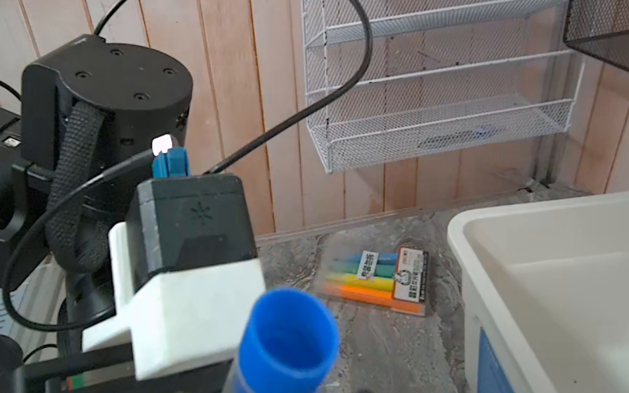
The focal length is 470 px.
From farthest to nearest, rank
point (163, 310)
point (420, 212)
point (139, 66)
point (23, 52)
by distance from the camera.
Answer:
point (420, 212) > point (23, 52) > point (139, 66) > point (163, 310)

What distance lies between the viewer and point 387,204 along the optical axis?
812mm

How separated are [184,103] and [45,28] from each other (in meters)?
0.475

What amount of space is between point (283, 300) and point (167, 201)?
5.7 centimetres

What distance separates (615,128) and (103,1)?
2.321 ft

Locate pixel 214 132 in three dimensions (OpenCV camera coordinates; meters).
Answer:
(-0.150, -0.089, 0.674)

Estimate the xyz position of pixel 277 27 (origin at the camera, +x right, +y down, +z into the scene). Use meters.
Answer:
(-0.052, -0.215, 0.616)

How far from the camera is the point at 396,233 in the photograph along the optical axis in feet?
2.309

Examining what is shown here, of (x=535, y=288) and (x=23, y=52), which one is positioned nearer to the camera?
(x=535, y=288)

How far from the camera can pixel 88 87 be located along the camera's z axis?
18.1 cm

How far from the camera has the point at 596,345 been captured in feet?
1.748

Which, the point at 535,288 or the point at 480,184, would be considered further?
the point at 480,184

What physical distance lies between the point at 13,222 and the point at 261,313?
191 mm

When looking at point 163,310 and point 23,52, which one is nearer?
point 163,310

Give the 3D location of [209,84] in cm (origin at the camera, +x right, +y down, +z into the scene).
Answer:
(-14.9, -14.7, 63.4)

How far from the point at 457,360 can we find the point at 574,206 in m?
0.197

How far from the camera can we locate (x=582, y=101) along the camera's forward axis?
0.736m

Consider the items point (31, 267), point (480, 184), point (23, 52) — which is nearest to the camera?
point (31, 267)

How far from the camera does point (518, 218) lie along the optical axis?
1.470 ft

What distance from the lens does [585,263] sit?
47.9 centimetres

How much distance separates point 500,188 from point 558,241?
0.340 m

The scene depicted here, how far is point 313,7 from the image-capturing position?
1.908ft

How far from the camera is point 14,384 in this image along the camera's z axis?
0.162 meters
